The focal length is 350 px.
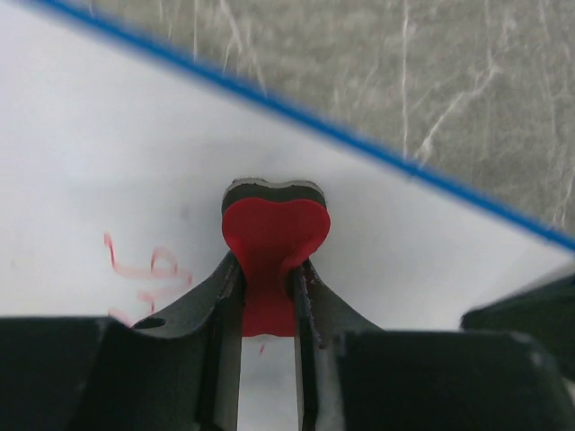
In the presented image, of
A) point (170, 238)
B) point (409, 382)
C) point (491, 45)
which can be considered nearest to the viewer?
point (409, 382)

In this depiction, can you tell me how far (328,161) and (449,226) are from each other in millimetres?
63

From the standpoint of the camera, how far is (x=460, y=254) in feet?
0.526

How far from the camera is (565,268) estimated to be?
17.1cm

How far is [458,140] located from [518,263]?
230 millimetres

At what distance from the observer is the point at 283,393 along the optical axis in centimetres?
21.3

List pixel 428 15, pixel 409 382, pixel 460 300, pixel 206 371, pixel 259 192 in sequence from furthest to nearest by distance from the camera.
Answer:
pixel 428 15 → pixel 460 300 → pixel 259 192 → pixel 206 371 → pixel 409 382

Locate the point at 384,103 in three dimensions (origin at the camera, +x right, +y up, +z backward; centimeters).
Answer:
(9.3, 10.7, -33.0)

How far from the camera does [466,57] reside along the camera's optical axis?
14.73 inches

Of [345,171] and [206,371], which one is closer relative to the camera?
[206,371]

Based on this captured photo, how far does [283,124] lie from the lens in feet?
0.421

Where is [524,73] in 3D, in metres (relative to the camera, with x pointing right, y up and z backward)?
(0.279, 0.170, -0.407)

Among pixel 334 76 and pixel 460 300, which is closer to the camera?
pixel 460 300

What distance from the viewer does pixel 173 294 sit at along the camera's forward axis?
0.157 metres

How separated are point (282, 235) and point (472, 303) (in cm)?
11.7

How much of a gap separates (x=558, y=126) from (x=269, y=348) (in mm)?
452

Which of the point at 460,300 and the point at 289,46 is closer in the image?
the point at 460,300

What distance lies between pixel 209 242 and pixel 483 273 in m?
0.129

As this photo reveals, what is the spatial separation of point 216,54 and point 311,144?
185 millimetres

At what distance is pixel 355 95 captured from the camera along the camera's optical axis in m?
0.318

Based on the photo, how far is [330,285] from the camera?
16.6 cm

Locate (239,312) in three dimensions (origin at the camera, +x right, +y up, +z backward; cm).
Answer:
(-1.6, -3.2, -12.1)

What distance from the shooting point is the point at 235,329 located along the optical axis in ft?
0.362
